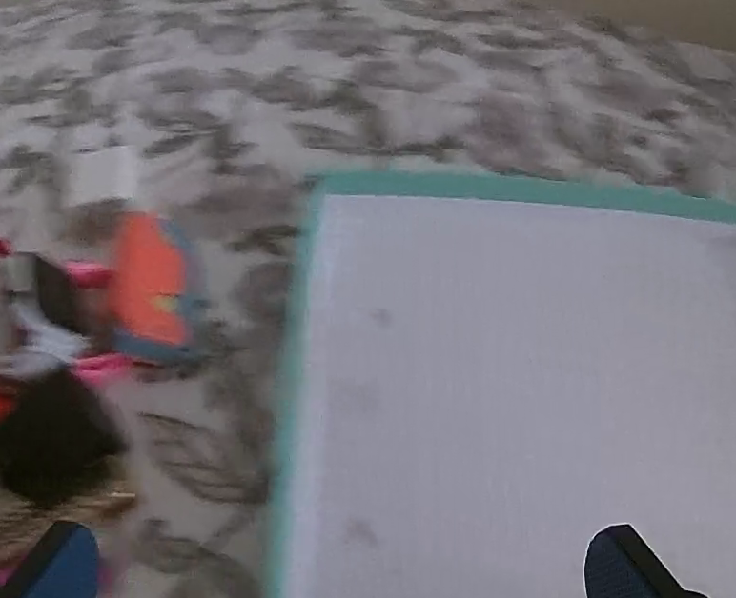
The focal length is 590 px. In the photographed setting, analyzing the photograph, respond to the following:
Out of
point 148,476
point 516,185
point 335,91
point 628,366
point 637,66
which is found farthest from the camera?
point 637,66

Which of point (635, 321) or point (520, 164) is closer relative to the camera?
point (635, 321)

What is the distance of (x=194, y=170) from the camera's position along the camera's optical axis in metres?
0.321

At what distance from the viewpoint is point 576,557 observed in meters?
0.197

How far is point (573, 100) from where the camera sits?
0.361m

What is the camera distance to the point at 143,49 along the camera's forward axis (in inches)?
16.12

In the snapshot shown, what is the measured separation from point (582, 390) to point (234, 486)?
150mm

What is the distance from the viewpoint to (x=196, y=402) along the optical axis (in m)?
0.238

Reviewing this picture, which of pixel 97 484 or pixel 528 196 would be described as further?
pixel 528 196

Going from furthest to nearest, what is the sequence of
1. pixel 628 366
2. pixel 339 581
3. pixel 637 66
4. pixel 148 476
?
pixel 637 66 → pixel 628 366 → pixel 148 476 → pixel 339 581

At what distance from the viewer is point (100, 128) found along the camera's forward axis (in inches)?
13.76

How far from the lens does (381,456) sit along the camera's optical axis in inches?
8.73

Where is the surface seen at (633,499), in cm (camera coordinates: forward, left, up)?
(20.9, -10.8, -7.8)

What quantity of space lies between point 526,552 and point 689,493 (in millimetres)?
78

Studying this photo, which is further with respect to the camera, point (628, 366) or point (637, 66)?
point (637, 66)

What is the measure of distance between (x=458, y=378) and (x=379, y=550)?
79mm

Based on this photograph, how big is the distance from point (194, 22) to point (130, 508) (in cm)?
38.7

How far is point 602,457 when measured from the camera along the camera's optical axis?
22.0 centimetres

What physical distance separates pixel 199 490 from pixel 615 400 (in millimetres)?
177

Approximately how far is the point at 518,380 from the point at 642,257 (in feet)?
0.342

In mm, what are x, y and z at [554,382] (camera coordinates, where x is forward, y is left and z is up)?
(240, -80, -34)

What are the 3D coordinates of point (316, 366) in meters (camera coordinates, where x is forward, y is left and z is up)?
(0.244, 0.022, -0.028)

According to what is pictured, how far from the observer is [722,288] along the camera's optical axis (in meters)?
0.271
